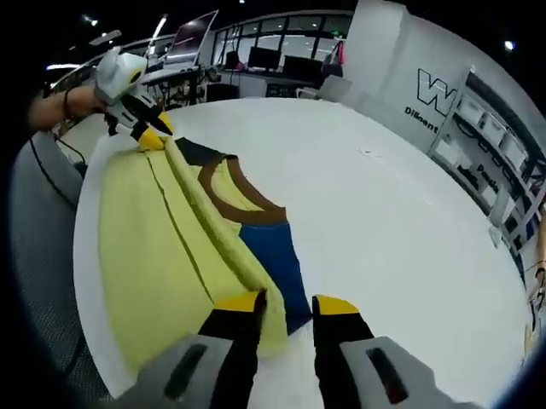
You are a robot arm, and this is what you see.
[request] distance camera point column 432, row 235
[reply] approx. 23.4 centimetres
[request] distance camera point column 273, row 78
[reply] approx. 167.6 centimetres
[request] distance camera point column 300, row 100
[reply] approx. 72.4 centimetres
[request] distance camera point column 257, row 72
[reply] approx. 193.9 centimetres
